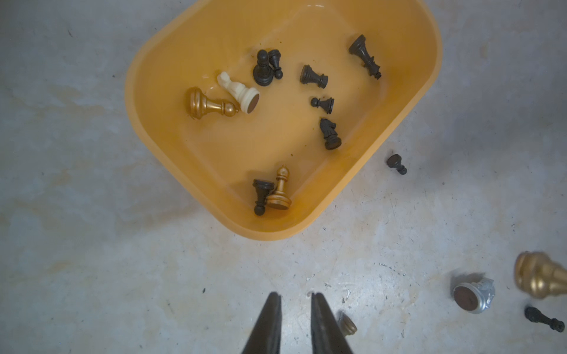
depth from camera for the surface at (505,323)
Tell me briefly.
Looking through the camera, the surface at (505,323) is about 0.242 meters away.
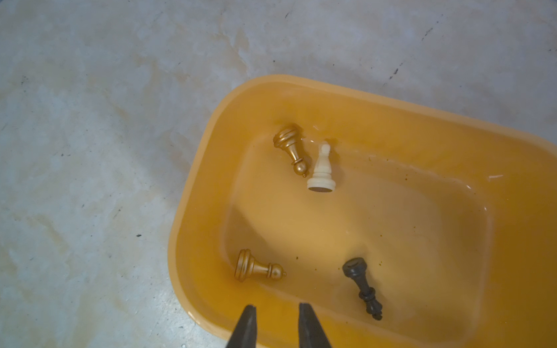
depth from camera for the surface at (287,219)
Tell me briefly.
Looking through the camera, the surface at (287,219) is about 0.202 meters away.
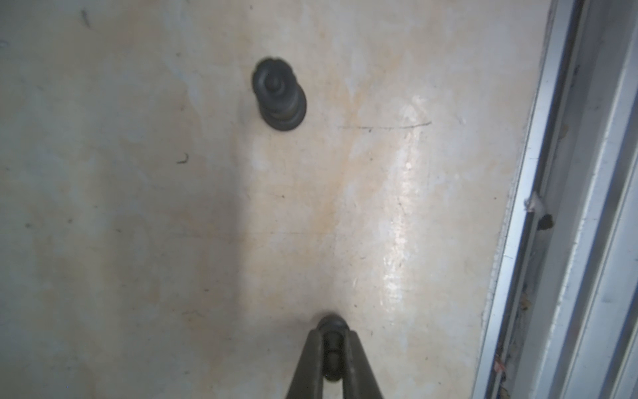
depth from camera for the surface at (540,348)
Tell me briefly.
Looking through the camera, the surface at (540,348) is about 0.112 meters away.
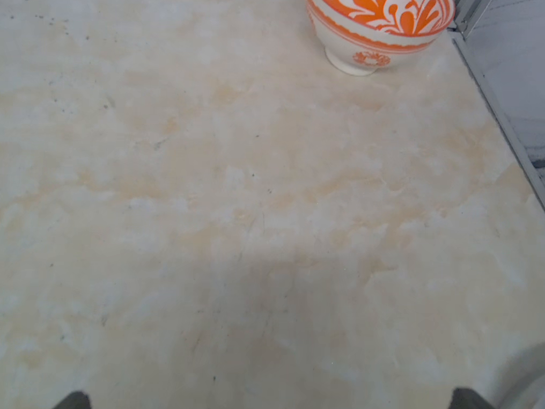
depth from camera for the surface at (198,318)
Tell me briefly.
Looking through the camera, the surface at (198,318) is about 0.182 meters away.
